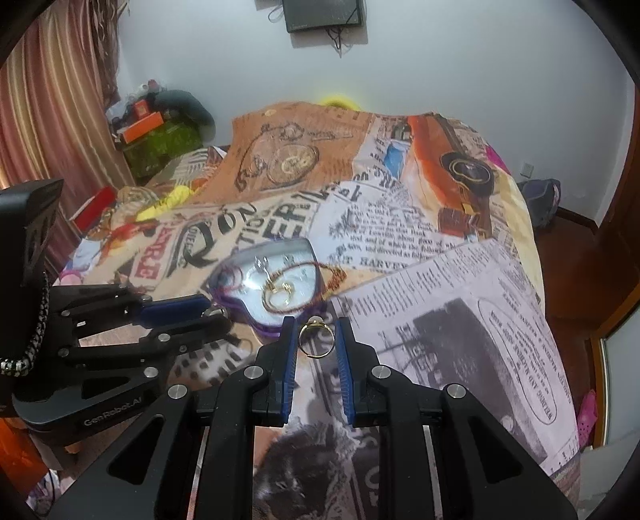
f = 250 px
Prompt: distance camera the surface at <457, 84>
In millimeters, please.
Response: 846 millimeters from the camera.

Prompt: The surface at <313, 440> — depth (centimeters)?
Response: Close to 12.8 centimeters.

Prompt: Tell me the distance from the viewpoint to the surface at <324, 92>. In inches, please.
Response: It's 44.8 inches away.

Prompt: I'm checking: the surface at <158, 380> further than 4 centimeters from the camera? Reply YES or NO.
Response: YES

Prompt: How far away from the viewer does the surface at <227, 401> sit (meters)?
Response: I'd say 0.064 meters.

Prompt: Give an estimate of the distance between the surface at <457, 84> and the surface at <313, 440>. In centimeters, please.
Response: roughly 146.8 centimeters

